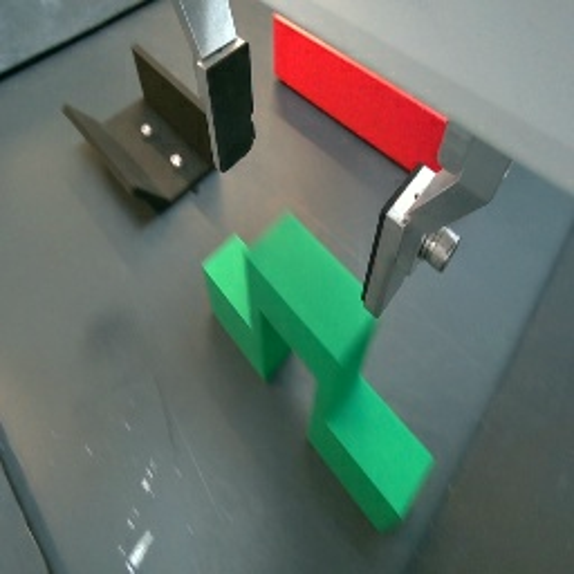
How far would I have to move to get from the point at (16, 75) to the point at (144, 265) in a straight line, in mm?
291mm.
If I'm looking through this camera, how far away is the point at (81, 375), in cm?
25.0cm.
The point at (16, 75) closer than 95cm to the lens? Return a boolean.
True
